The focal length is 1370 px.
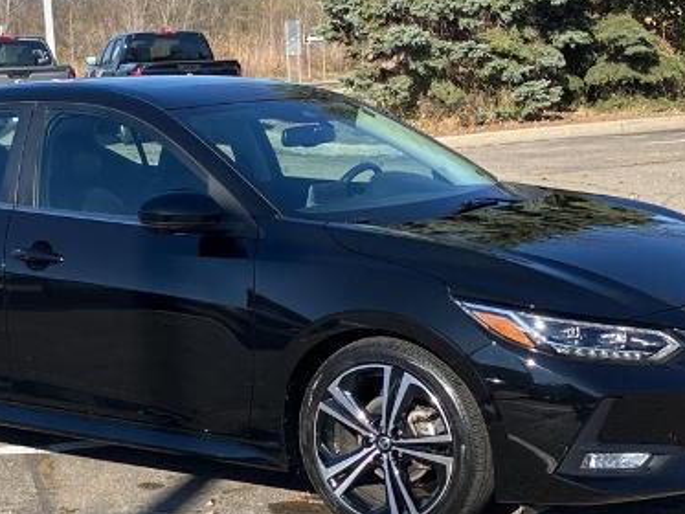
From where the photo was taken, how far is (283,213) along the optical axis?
4944 mm

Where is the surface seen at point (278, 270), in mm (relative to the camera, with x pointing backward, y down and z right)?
(-4794, 48, -226)

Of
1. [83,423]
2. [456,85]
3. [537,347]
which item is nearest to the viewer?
[537,347]

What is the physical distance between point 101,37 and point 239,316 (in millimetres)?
75321

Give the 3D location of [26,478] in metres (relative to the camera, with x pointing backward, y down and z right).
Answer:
(-5.62, 0.93, -1.32)

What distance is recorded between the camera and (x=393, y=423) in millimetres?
4634

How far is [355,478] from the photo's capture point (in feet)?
15.6

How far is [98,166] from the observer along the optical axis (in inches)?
213

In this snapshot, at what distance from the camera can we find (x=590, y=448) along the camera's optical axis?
4.34m

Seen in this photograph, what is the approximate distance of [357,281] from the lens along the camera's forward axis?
463 cm

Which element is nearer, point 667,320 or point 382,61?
point 667,320

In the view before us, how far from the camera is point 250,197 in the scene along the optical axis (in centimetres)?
500

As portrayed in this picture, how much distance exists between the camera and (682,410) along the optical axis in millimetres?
4354

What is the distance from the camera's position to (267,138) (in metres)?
5.44

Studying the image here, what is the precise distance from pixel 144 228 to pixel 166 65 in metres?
19.4

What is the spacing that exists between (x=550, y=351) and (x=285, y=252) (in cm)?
103

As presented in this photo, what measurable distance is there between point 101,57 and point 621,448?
78.9ft

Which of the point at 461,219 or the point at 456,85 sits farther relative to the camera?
the point at 456,85

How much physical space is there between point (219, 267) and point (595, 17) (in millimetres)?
21128

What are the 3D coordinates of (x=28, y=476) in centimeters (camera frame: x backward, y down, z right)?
(-565, 92, -132)

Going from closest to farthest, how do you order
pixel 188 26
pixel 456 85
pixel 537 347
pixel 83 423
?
pixel 537 347 → pixel 83 423 → pixel 456 85 → pixel 188 26

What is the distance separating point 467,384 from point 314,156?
1413 mm

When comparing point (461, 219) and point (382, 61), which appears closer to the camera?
point (461, 219)
